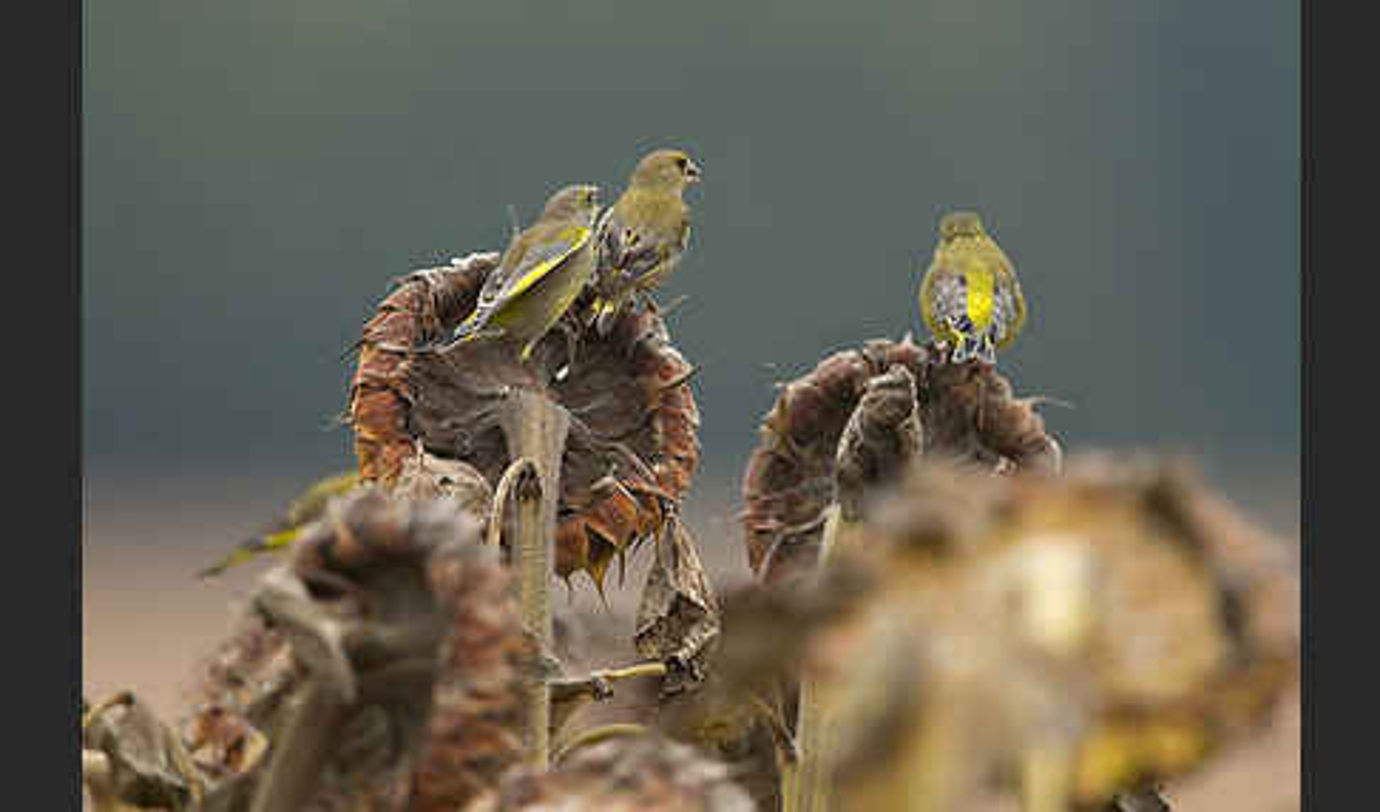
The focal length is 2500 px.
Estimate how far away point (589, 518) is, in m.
1.59
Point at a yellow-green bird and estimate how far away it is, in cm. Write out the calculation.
Position in the image: (643, 234)
Endpoints: (600, 333), (680, 151)
Size in pixels = √((680 - 600)² + (333 - 151)²) = 199 px
True size ≈ 12.9 cm
Distance = focal length · true size / size in pixels = 2500 · 12.9 / 199 = 162.1 cm
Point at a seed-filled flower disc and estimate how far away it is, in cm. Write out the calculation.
Position in the image: (563, 370)
Endpoints: (362, 342), (694, 469)
Size in pixels = √((694 - 362)² + (469 - 342)²) = 355 px
True size ≈ 22.7 cm
Distance = focal length · true size / size in pixels = 2500 · 22.7 / 355 = 159.9 cm
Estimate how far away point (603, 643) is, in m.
1.68
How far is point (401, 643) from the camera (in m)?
0.99
